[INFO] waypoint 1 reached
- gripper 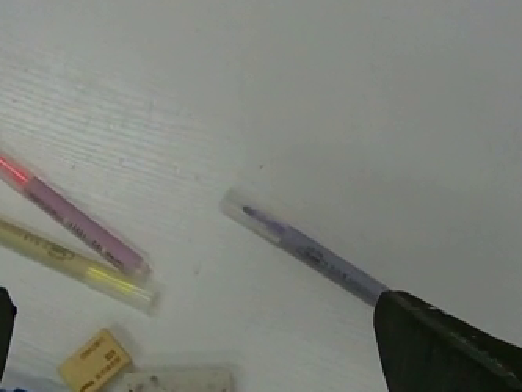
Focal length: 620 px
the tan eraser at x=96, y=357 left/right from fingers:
Left: 1.8 inches
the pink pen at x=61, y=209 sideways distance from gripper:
Left: 2.7 inches
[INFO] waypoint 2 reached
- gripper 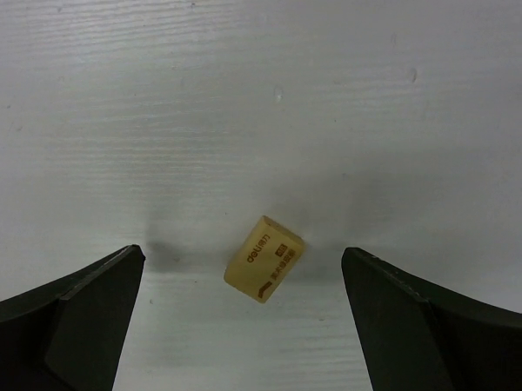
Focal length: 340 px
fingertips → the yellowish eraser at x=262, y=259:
0.4 inches
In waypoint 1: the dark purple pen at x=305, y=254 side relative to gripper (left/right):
Right
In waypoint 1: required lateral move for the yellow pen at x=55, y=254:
Left
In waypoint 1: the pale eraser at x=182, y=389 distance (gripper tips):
6.8 inches
